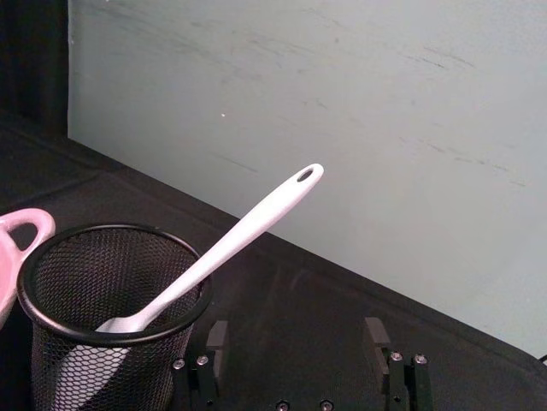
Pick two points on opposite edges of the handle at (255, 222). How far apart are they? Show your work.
True span ≈ 13.3 cm
Opposite edges: (142, 320), (321, 166)
Apparent span = √((321 − 142)² + (320 − 166)²) = 236 px
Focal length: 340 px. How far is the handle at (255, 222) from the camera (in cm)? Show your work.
Distance from the camera = focal length × true span ÷ apparent span = 340 × 13.3 ÷ 236 = 19.2 cm
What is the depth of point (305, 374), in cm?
27.8
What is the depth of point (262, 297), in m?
0.337
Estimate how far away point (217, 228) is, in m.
0.408
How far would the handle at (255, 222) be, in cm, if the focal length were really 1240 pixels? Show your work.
Distance from the camera = focal length × true span ÷ apparent span = 1240 × 13.3 ÷ 236 = 69.9 cm
